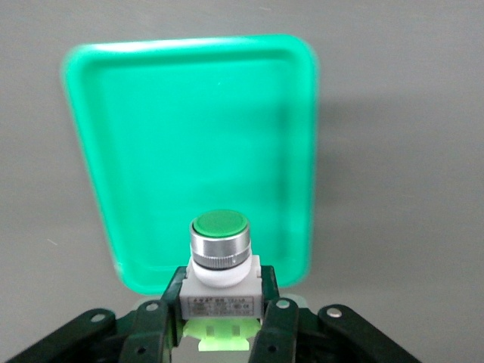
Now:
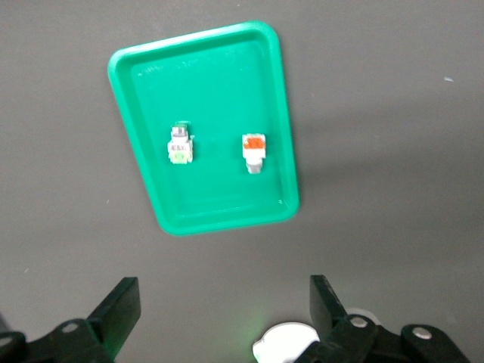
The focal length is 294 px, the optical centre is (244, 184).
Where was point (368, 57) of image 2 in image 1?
[422, 103]
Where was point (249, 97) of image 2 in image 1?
[262, 134]
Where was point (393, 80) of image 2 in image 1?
[445, 136]
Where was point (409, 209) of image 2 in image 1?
[429, 282]
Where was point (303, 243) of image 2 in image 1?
hidden
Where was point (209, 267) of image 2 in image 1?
hidden
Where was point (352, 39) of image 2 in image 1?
[407, 79]
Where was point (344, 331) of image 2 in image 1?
on the gripper
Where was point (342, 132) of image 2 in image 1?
[371, 190]
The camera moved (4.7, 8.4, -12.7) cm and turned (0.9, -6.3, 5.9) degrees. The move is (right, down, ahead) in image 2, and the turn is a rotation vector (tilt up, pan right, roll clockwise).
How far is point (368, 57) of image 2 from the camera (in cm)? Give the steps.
Same point in image 1: (422, 103)
Lens distortion: small
Corrected for the turn = (422, 103) rotated by (-0.9, 6.3, -5.9) degrees = (458, 81)
Disparity in x = 458 - 368 = 90 px
Pixels from centre = 458 - 244 = 214 px
Depth = (focal length * move right - pixels from centre * move ahead) / disparity = (294 * 4.7 - 214 * (-12.7)) / 90 = (1381.8 - (-2717.8)) / 90 = 4099.6 / 90 = 45.6 cm
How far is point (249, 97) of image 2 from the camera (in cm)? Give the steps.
Same point in image 1: (262, 134)
Lens distortion: small
Corrected for the turn = (262, 134) rotated by (-0.9, 6.3, -5.9) degrees = (290, 135)
Disparity in x = 290 - 249 = 41 px
Pixels from centre = 290 - 244 = 46 px
Depth = (focal length * move right - pixels from centre * move ahead) / disparity = (294 * 4.7 - 46 * (-12.7)) / 41 = (1381.8 - (-584.2)) / 41 = 1966 / 41 = 48.0 cm
